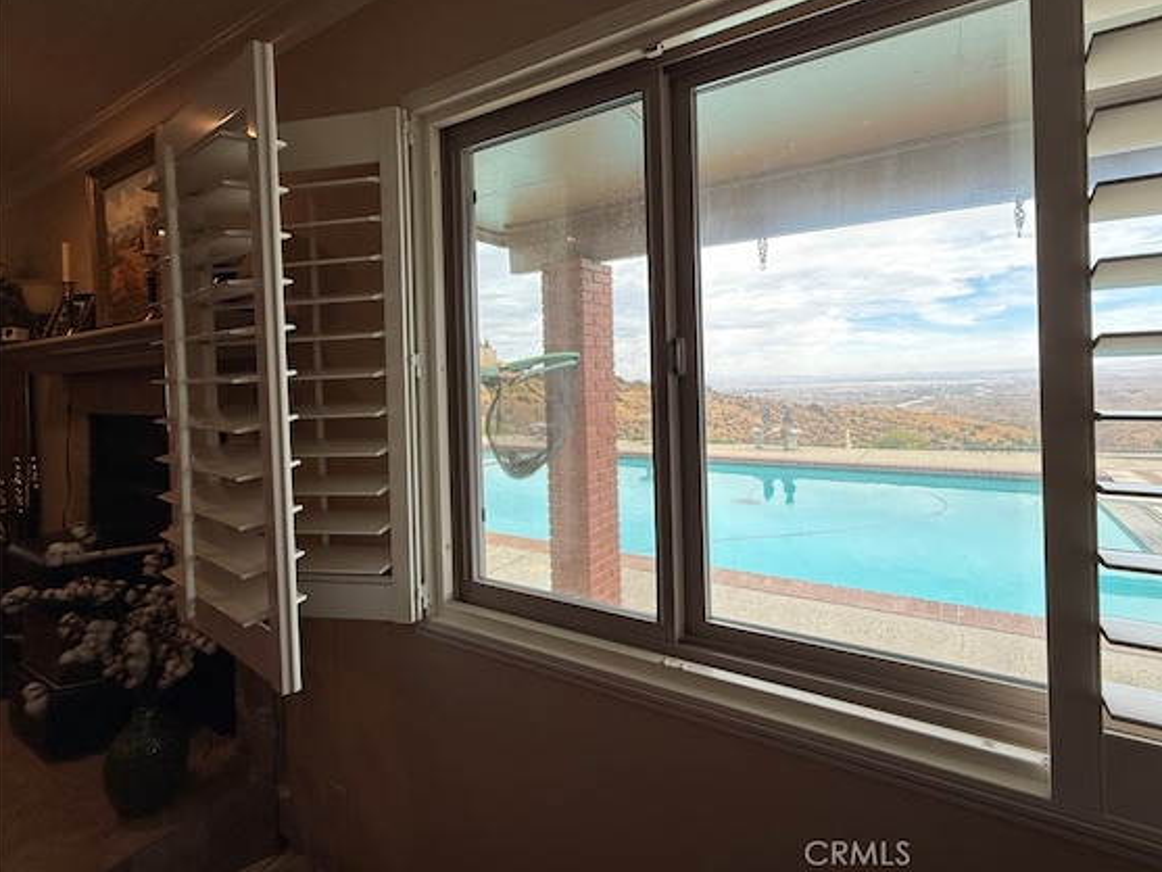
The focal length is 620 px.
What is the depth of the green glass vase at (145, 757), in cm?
173.9
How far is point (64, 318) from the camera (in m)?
2.779
